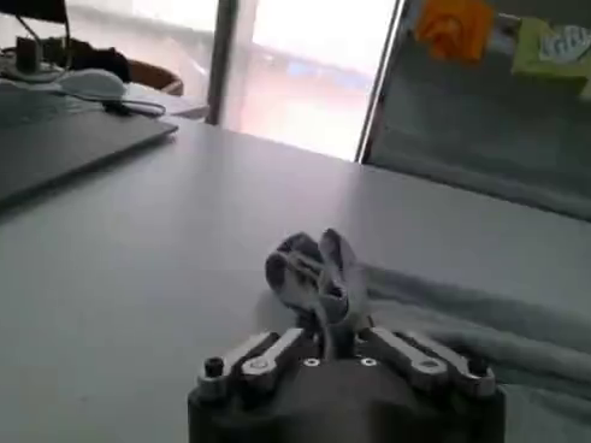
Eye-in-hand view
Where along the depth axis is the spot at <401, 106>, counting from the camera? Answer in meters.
1.450

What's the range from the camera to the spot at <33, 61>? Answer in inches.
29.3

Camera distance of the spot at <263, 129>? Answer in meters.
1.803

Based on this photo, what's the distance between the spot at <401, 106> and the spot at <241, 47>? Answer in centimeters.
74.8

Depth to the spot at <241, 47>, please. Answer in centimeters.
171.5

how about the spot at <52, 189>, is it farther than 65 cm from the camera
no

